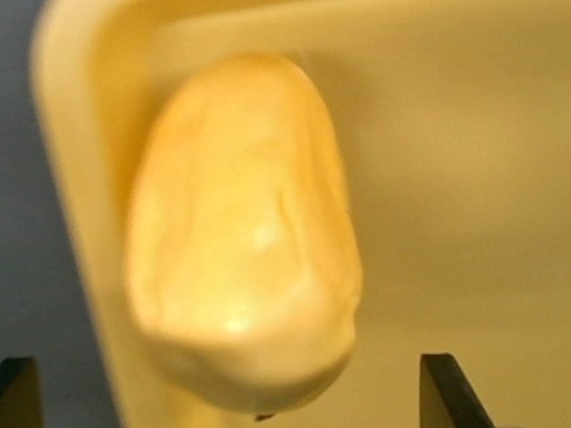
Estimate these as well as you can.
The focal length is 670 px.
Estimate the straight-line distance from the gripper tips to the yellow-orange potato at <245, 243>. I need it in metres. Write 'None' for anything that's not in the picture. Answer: Close to 0.039 m.
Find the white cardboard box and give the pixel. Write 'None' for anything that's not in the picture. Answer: None
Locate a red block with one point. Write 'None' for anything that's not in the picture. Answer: None
